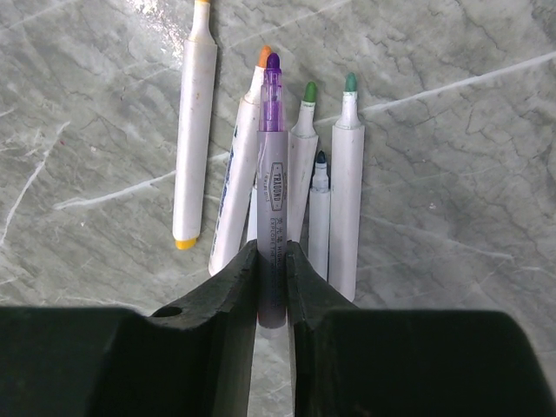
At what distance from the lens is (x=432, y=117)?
0.135 m

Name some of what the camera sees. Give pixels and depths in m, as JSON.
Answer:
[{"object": "purple pen", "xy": [273, 156], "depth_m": 0.118}]

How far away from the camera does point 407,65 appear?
128 mm

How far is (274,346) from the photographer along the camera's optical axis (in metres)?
0.199

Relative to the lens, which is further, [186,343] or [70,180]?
[70,180]

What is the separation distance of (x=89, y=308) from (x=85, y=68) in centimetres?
14.3

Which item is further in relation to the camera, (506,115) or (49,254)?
(49,254)

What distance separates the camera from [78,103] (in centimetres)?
15.0

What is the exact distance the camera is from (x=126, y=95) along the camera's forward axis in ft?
0.477

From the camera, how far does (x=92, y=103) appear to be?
14.9cm

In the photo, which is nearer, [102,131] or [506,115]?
[506,115]

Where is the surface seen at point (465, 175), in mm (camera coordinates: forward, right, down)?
(143, 76, -13)

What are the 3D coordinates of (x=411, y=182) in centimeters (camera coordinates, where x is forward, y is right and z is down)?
(14.7, 5.5, -1.1)

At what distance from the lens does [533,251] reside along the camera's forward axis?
0.506ft

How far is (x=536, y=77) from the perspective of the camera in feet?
0.408

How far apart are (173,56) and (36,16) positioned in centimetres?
5.7

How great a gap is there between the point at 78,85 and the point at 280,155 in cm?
9.8

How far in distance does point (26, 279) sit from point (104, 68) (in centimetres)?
14.0
